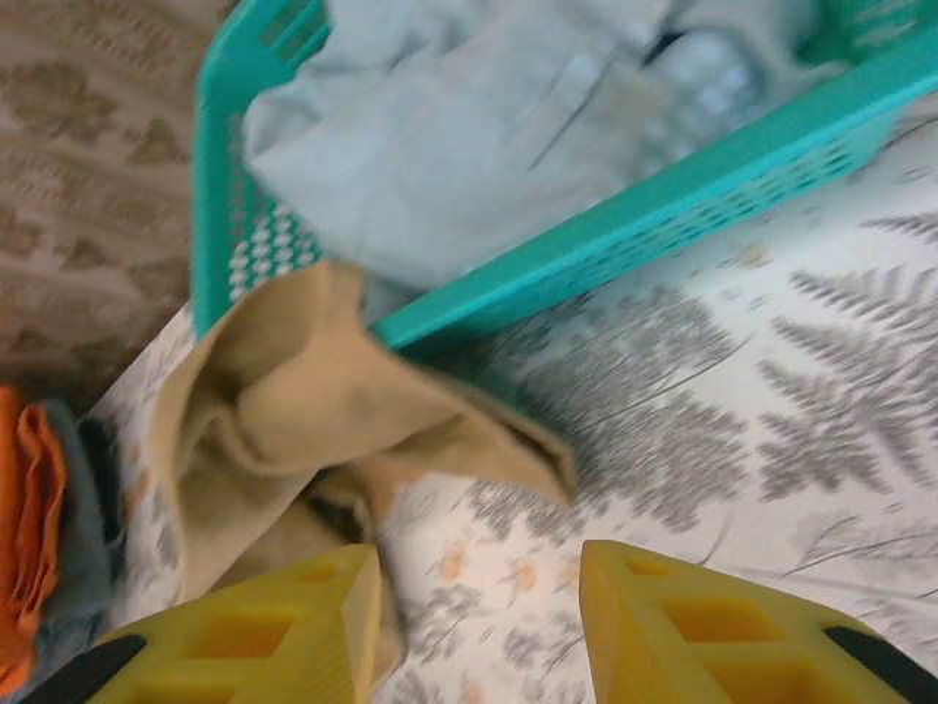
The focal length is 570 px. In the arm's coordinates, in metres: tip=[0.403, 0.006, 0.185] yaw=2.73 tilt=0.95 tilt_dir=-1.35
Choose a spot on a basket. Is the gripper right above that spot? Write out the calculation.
Basket: pixel (660, 192)
Where the gripper would land: (757, 531)
Error right in the image ≈ 0.016 m (measured in the arm's xy plane; from this camera angle, the point appears left of the landing spot)
Error up in the image ≈ 0.091 m
Image right, in the arm's axes = (cos(yaw), sin(yaw)) = (cos(2.73), sin(2.73)) = (-0.916, 0.400)
Image up, in the arm's axes = (-sin(yaw), cos(yaw)) = (-0.400, -0.916)
Move = error right × image right + error up × image up = 0.016 × (-0.916, 0.400) + 0.091 × (-0.400, -0.916) = (-0.051, -0.077) m
Goal = tip + move = (0.403, 0.006) + (-0.051, -0.077) = (0.352, -0.071) m
Distance to move = √((-0.051)² + (-0.077)²) = 0.092 m
Lined up (within 0.02 m)? 0.092 ≥ 0.02, so no
